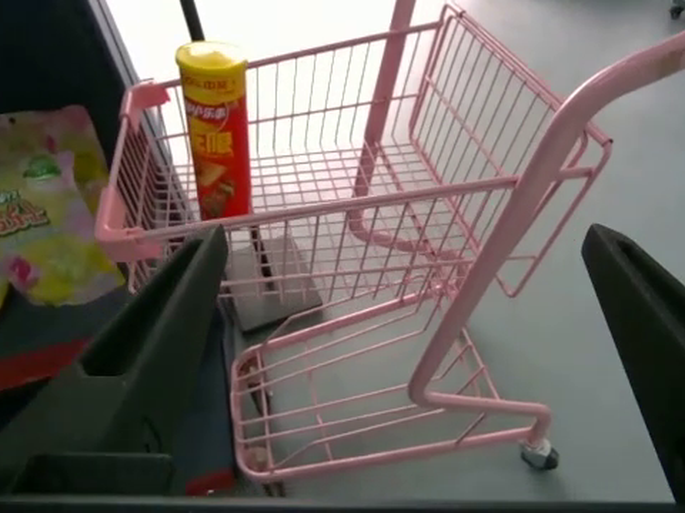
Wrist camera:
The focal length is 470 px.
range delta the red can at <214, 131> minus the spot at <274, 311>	-0.716 meters
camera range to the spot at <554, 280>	1.277 meters
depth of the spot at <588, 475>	0.939 meters
